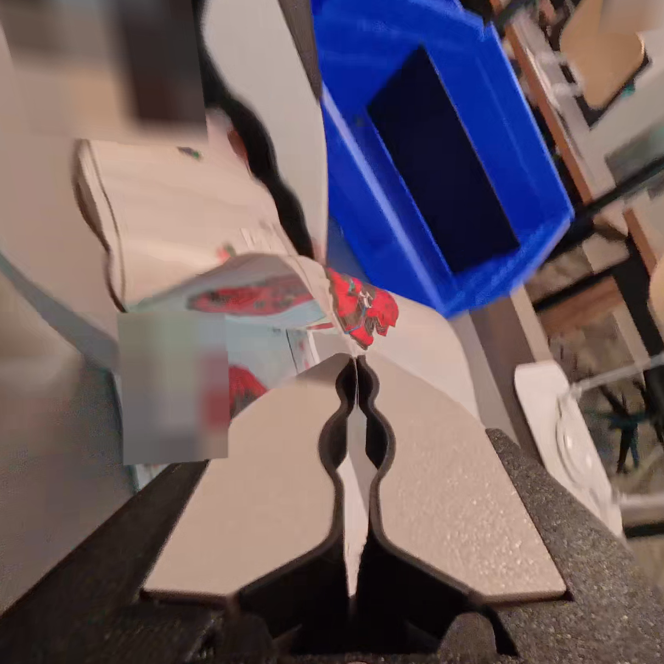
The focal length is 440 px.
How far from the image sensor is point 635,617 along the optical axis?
5.3 cm

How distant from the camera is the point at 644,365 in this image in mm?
449

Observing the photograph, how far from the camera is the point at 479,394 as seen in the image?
1.356 feet

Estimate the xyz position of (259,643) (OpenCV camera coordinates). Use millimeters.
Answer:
(-9, 41, 53)

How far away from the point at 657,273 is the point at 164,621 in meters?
0.511

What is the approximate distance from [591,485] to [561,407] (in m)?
0.097

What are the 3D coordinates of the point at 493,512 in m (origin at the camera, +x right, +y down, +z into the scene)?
(0.028, 0.032, 0.071)

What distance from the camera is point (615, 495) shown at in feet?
1.579

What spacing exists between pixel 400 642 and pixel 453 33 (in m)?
0.498

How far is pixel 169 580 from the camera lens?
0.063 m

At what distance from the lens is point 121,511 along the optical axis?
76 millimetres

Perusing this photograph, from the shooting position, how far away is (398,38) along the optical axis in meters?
0.383

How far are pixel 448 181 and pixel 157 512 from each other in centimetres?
41.6

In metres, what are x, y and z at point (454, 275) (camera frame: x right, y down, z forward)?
(0.129, -0.053, 0.457)

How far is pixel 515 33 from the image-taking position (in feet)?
5.528

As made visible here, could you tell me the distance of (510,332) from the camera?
52.5 cm
